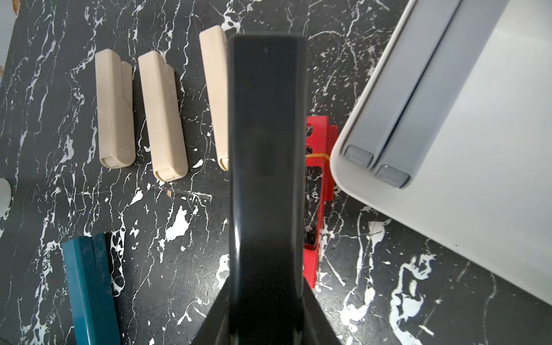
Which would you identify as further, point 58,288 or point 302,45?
point 58,288

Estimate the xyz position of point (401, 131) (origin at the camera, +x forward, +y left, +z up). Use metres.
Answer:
(0.146, -0.101, 0.030)

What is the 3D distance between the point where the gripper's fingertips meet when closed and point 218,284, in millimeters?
145

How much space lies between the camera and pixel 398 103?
148 mm

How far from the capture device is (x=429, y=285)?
0.16 m

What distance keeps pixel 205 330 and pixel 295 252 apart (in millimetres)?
38

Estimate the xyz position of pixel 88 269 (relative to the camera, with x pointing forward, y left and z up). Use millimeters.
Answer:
(233, 218, -107)

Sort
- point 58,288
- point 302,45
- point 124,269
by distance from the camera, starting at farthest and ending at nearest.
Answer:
point 58,288
point 124,269
point 302,45

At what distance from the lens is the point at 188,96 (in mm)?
251

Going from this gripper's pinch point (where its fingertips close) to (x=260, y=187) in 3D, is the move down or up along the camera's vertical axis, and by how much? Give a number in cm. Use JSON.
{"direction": "up", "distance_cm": 4.7}

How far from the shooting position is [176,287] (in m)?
0.23

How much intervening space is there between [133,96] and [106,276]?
22.8cm

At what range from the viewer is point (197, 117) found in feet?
0.80

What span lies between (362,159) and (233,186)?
13.2cm

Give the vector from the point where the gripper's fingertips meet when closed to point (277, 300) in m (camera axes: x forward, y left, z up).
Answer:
(-0.030, -0.002, 0.011)

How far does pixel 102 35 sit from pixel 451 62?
45.4 centimetres

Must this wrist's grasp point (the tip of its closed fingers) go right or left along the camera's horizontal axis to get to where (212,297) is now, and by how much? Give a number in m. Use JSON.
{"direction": "left", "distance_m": 0.064}

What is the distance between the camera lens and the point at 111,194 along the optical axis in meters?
0.27

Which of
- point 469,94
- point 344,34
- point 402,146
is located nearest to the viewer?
point 402,146

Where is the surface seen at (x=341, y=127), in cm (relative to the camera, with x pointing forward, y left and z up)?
(19.4, -7.3, 4.4)

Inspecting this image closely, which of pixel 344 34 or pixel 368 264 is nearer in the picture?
pixel 368 264

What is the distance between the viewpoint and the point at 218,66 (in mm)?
203

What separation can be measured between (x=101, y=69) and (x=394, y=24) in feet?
1.14

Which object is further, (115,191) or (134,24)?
(134,24)

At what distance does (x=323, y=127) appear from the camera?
0.581 feet

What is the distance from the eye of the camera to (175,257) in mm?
231

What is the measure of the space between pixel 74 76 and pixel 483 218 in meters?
0.55
